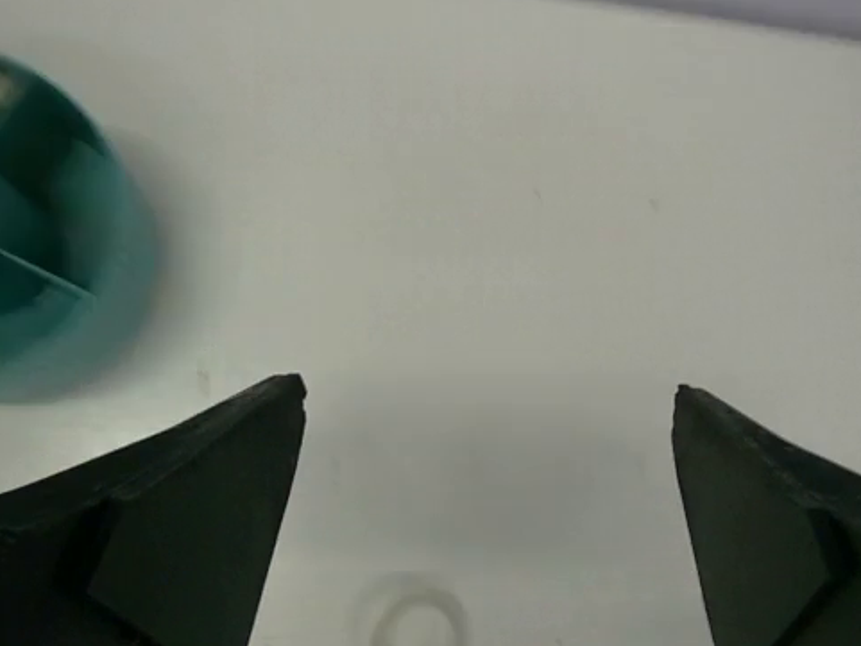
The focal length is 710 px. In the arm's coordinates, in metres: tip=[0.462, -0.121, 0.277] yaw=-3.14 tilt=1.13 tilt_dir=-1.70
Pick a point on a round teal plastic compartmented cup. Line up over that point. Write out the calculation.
Round teal plastic compartmented cup: at (49, 246)
Where the gripper would land: (376, 451)
Gap right in the picture ≈ -0.163 m
Gap up in the picture ≈ 0.091 m
Picture right, in the arm's axes = (cos(yaw), sin(yaw)) = (cos(-3.14), sin(-3.14)) = (-1.000, -0.002)
Picture up, in the arm's axes = (-sin(yaw), cos(yaw)) = (0.002, -1.000)
Move = gap right · picture right + gap up · picture up = -0.163 · (-1.000, -0.002) + 0.091 · (0.002, -1.000) = (0.163, -0.091) m
Goal = tip + move = (0.462, -0.121) + (0.163, -0.091) = (0.625, -0.212) m
Length of the move = √(0.163² + (-0.091)²) = 0.187 m
Lined up before moving (within 0.02 m)? 0.187 ≥ 0.02, so no
